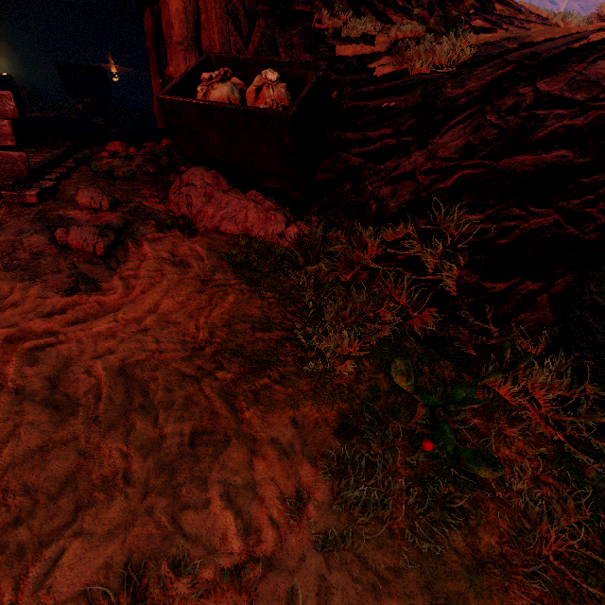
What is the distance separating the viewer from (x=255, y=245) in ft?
9.82

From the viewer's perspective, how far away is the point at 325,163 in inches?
143

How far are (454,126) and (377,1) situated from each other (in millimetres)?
4896

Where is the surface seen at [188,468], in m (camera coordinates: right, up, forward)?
(-0.53, -0.77, 1.41)

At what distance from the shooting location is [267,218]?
124 inches

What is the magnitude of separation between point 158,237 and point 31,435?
1.99 m

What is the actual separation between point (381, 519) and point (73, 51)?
23.6m

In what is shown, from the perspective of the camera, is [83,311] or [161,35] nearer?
[83,311]

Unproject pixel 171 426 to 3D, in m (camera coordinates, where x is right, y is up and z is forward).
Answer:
(-0.67, -0.64, 1.55)

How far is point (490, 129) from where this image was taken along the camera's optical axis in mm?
2615

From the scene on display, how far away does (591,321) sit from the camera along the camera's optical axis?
5.84 ft

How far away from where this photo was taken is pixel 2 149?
4.13 meters

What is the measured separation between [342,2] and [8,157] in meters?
6.06

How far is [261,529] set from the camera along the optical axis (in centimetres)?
122

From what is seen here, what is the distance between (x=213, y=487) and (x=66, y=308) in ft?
5.77

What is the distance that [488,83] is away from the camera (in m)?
2.90

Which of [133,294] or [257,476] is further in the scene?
[133,294]

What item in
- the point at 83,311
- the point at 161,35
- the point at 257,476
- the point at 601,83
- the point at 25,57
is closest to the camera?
the point at 257,476

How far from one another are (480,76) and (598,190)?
1844mm

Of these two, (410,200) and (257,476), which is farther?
(410,200)

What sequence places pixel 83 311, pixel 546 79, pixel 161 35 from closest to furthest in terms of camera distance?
pixel 83 311 → pixel 546 79 → pixel 161 35

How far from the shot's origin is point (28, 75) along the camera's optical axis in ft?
37.0

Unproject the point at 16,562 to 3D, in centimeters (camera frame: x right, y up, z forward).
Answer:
(-100, -91, 106)
